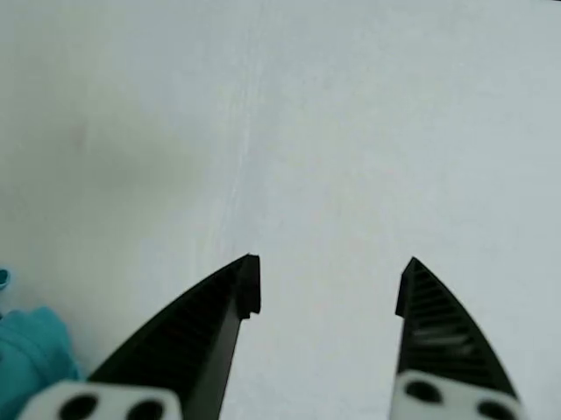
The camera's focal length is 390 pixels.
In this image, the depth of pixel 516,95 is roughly 28.8 cm.
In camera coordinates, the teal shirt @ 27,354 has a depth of 21.3 cm.
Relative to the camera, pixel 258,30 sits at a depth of 29.5 cm.
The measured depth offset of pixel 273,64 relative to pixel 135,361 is 20.5 cm.
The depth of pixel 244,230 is 26.6 cm.
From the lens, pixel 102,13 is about 29.5 cm away.
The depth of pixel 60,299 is 25.6 cm.
